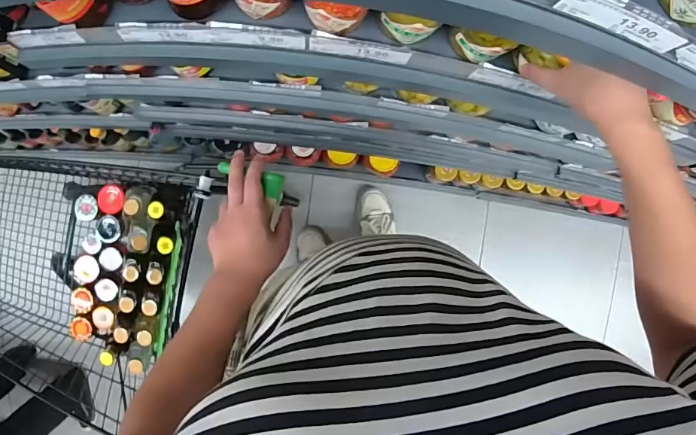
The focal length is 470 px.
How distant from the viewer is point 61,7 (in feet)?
1.188

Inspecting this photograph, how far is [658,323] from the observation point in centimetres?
35.1

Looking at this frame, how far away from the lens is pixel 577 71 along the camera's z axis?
36.5cm

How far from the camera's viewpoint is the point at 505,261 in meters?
1.535

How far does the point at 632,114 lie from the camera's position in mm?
329

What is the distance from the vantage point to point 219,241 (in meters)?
0.540

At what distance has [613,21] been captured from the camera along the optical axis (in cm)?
26.4

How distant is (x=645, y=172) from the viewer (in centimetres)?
32.5

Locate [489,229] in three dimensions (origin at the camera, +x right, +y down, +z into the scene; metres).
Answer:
(0.474, 0.034, 1.506)

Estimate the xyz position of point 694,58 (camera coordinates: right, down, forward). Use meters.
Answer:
(0.258, -0.134, 0.267)

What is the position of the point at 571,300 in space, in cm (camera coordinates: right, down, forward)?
(79.4, 28.2, 149.6)

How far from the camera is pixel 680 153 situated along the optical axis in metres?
0.523
